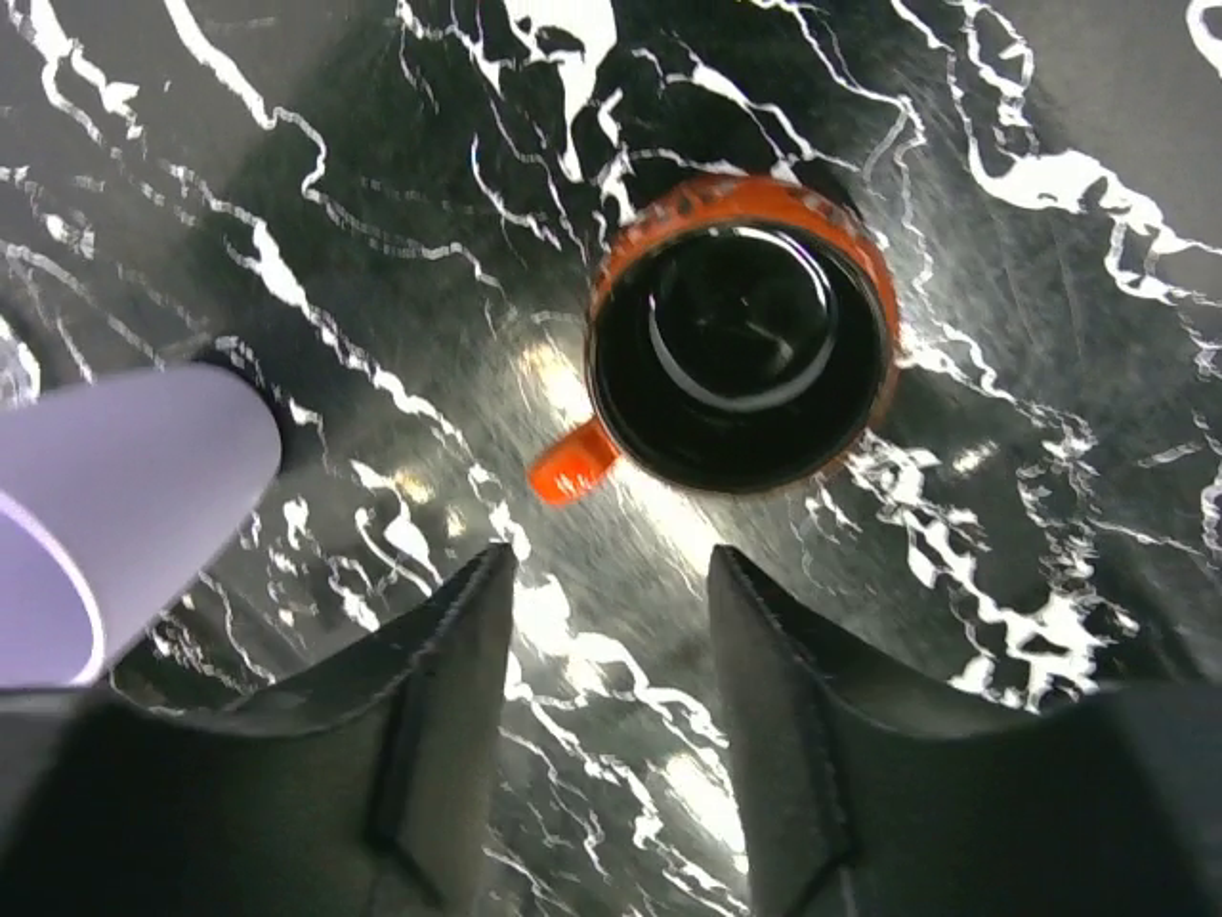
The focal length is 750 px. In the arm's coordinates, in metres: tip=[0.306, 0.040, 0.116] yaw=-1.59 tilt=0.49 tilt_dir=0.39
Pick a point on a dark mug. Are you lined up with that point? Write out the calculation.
Dark mug: at (745, 323)
Spot straight below the gripper: (654, 456)
Gap right in the picture ≈ 0.020 m
Gap up in the picture ≈ 0.025 m
Picture right, in the arm's axes = (cos(yaw), sin(yaw)) = (cos(-1.59), sin(-1.59)) = (-0.019, -1.000)
Picture up, in the arm's axes = (-sin(yaw), cos(yaw)) = (1.000, -0.019)
Move = gap right · picture right + gap up · picture up = 0.020 · (-0.019, -1.000) + 0.025 · (1.000, -0.019) = (0.025, -0.020) m
New position = tip + move = (0.306, 0.040) + (0.025, -0.020) = (0.331, 0.020) m
Length of the move = √(0.025² + (-0.020)²) = 0.032 m
Lined up (within 0.02 m)? 0.032 ≥ 0.02, so no
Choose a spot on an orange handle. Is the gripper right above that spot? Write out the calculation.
Orange handle: at (569, 469)
Spot straight below the gripper: (654, 456)
Gap right in the picture ≈ -0.023 m
Gap up in the picture ≈ -0.004 m
Picture right, in the arm's axes = (cos(yaw), sin(yaw)) = (cos(-1.59), sin(-1.59)) = (-0.019, -1.000)
Picture up, in the arm's axes = (-sin(yaw), cos(yaw)) = (1.000, -0.019)
Move = gap right · picture right + gap up · picture up = -0.023 · (-0.019, -1.000) + (-0.004) · (1.000, -0.019) = (-0.004, 0.023) m
New position = tip + move = (0.306, 0.040) + (-0.004, 0.023) = (0.302, 0.063) m
Length of the move = √((-0.004)² + 0.023²) = 0.023 m
Lined up (within 0.02 m)? 0.023 ≥ 0.02, so no
